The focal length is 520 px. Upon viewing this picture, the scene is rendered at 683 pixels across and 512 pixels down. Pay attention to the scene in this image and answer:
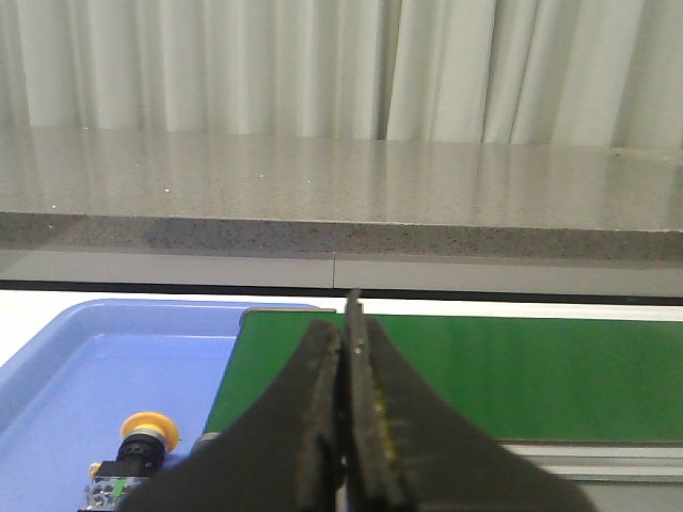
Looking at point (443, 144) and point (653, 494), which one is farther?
point (443, 144)

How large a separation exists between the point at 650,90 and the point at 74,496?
3.799ft

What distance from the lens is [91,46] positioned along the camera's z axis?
100.9 cm

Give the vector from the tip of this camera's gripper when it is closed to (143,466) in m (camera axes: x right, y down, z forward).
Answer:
(-0.121, 0.109, 0.210)

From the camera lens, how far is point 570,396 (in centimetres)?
34.2

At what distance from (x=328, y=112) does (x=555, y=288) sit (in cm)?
60.2

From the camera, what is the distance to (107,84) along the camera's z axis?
1.03 meters

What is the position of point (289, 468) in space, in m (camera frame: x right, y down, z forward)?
(-0.006, 0.026, 0.059)

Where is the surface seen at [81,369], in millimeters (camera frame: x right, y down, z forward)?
(-225, 116, 459)

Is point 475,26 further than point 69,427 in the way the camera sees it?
Yes

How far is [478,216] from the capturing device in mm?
624

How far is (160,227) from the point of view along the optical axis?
58.0 cm

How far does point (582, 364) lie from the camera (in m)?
0.38

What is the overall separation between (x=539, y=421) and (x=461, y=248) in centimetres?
29.9

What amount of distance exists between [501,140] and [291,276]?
659mm

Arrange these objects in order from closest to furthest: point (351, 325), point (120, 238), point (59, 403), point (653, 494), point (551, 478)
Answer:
point (551, 478)
point (351, 325)
point (653, 494)
point (59, 403)
point (120, 238)

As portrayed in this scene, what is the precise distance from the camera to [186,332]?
1.679 feet

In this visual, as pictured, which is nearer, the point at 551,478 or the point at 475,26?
the point at 551,478

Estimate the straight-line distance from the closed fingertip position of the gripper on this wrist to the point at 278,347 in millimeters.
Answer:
276

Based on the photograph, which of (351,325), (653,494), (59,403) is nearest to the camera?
(351,325)

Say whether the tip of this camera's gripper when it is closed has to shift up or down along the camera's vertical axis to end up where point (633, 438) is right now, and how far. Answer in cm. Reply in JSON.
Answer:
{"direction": "down", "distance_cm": 8.5}

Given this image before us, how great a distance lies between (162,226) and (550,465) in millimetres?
441

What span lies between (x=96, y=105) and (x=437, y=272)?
2.608 feet

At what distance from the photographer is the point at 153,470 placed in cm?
33.1

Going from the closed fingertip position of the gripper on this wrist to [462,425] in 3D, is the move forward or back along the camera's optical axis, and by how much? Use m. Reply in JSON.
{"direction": "back", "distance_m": 0.046}

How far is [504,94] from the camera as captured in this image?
105.3cm

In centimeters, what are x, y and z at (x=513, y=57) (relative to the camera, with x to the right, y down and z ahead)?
(33.3, -34.5, 102.9)
